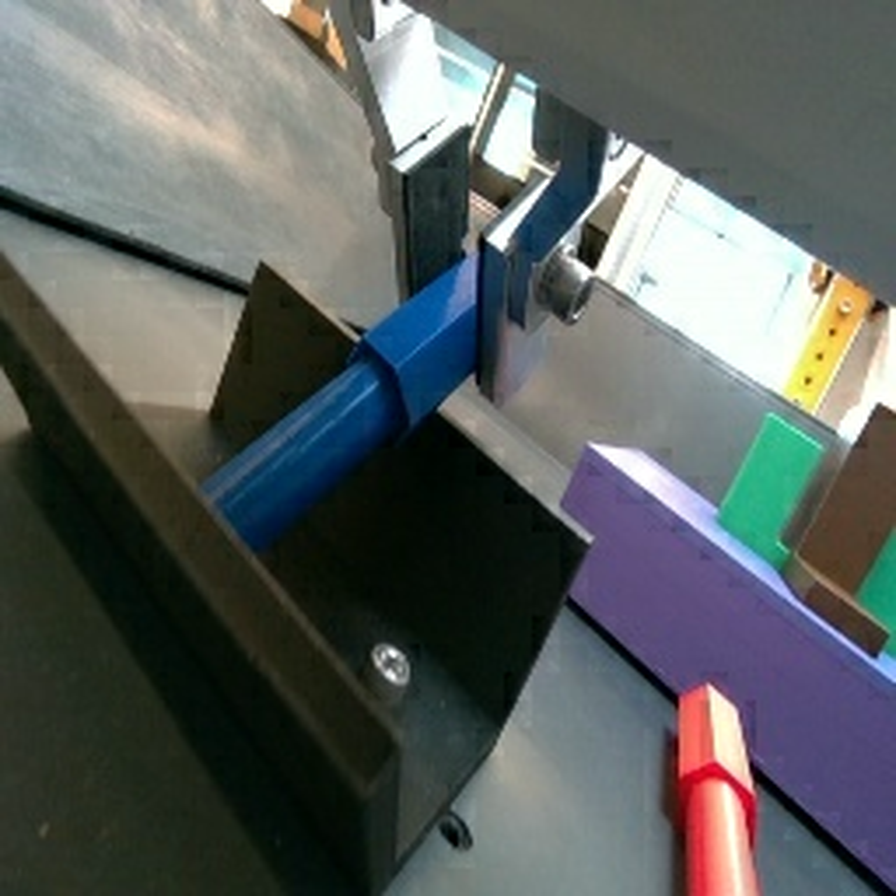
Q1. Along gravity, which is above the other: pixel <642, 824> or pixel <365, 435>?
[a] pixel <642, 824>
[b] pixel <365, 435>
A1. b

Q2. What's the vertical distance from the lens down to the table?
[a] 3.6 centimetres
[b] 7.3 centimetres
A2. b

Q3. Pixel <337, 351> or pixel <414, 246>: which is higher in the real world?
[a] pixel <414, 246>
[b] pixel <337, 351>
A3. a

